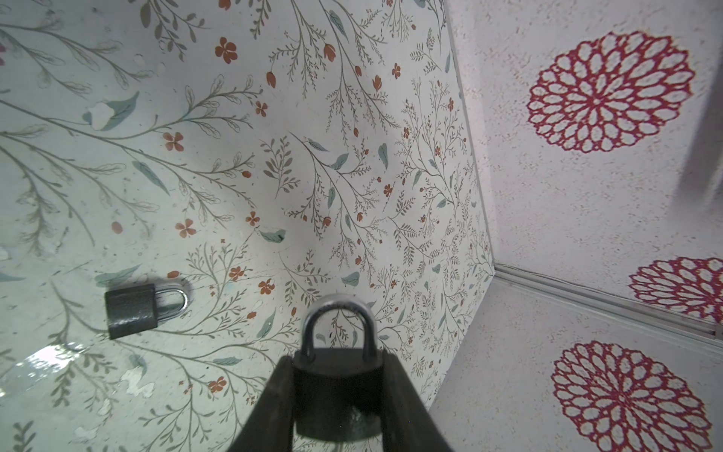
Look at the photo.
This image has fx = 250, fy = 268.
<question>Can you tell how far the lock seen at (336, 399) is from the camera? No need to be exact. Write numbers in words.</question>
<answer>Eight centimetres</answer>
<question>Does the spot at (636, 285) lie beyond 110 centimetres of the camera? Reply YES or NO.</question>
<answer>NO</answer>
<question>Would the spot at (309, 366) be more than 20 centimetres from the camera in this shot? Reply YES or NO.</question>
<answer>NO</answer>
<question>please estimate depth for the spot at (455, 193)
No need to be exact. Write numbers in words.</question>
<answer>Forty-eight centimetres</answer>
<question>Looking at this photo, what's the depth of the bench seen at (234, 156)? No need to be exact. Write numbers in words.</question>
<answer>Twenty-two centimetres</answer>
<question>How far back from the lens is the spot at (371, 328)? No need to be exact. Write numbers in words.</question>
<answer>Ten centimetres</answer>
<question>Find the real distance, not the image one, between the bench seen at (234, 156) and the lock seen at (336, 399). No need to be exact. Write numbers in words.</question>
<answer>Twenty centimetres</answer>
